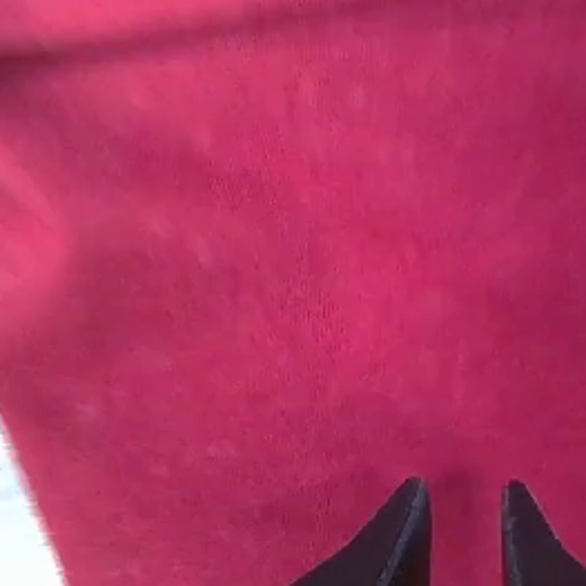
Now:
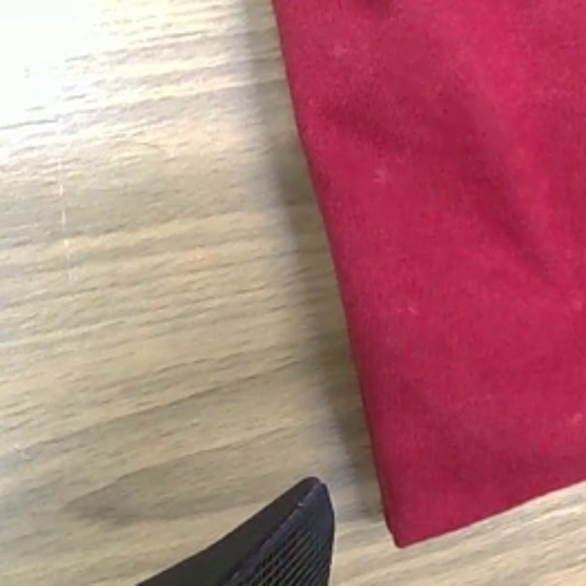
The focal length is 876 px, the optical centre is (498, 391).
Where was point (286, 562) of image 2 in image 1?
on the gripper
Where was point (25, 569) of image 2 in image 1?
out of view
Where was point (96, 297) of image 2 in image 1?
out of view
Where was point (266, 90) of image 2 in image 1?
out of view
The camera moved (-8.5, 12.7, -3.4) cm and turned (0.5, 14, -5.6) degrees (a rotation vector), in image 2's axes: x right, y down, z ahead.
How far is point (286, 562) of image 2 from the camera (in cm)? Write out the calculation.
In image 1: it moves with the camera, so can't triangulate
Depth ≈ 11.7 cm
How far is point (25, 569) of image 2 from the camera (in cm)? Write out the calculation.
In image 1: out of view, so can't triangulate
Depth ≈ 18.8 cm
